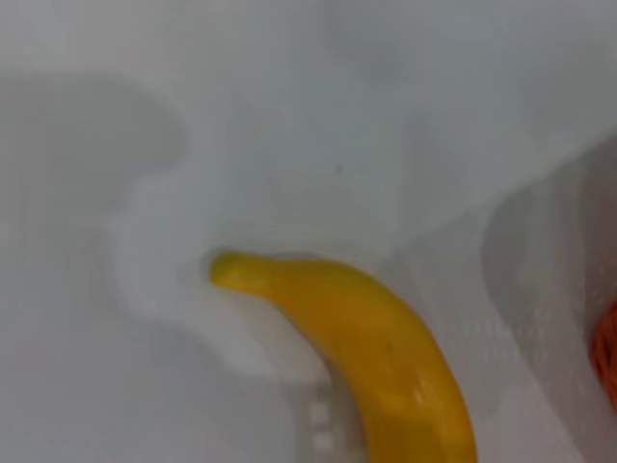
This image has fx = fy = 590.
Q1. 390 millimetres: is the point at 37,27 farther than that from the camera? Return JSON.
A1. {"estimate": false}

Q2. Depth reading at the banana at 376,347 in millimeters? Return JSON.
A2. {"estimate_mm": 223}

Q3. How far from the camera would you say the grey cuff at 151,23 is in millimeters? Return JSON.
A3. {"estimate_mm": null}

